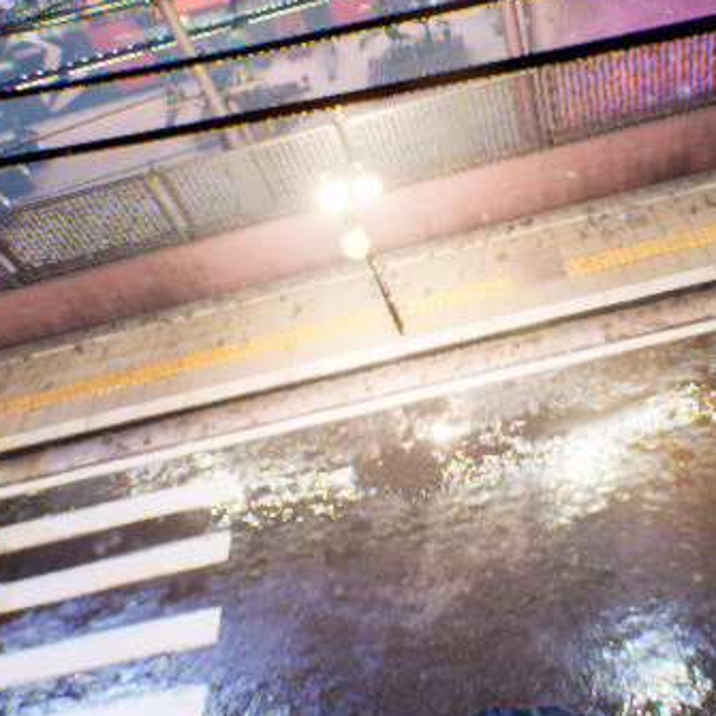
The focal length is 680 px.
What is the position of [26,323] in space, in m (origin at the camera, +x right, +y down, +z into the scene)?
(-4.81, -0.60, 10.95)

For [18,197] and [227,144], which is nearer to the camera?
[227,144]

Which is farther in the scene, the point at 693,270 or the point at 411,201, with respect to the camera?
the point at 411,201

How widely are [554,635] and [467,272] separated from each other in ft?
15.4

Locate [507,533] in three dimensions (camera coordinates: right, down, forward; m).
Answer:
(1.54, 1.72, 6.94)

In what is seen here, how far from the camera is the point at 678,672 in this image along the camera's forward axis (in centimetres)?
568

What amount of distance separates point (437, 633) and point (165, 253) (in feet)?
20.5

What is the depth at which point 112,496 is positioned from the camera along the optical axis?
9.05m

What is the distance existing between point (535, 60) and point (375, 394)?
7.10 m

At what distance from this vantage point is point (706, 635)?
226 inches

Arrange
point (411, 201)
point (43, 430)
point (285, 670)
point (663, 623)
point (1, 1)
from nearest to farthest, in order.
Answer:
point (663, 623) → point (285, 670) → point (411, 201) → point (43, 430) → point (1, 1)

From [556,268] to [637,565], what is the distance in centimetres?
389

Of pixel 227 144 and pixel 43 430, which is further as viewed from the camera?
pixel 227 144

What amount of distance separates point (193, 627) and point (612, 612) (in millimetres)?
4159

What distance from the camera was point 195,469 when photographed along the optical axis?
8.88 m

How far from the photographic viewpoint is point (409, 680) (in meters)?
6.46

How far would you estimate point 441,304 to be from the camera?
352 inches

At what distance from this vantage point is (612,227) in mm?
8766

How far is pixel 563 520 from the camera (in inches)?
268

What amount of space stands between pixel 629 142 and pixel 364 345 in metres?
4.43

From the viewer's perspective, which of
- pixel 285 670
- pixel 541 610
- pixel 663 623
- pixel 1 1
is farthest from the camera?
pixel 1 1

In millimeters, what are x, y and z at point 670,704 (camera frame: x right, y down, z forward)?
(2555, 2770, 5579)

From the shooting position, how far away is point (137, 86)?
3202cm
